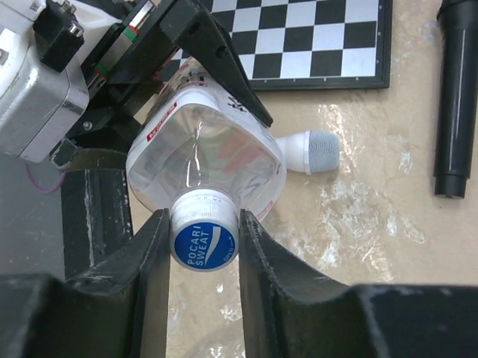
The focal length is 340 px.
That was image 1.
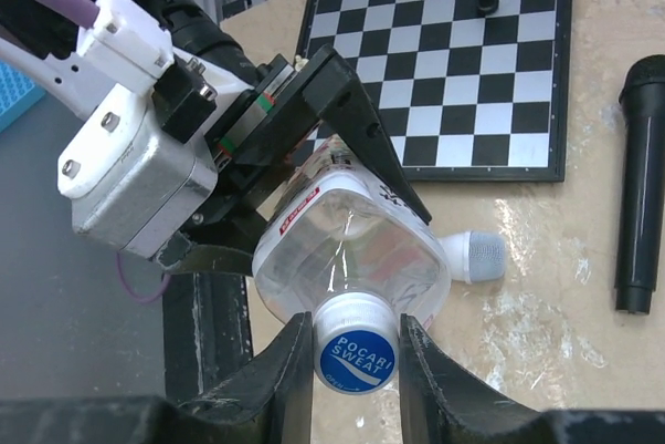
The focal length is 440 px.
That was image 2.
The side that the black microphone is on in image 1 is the right.
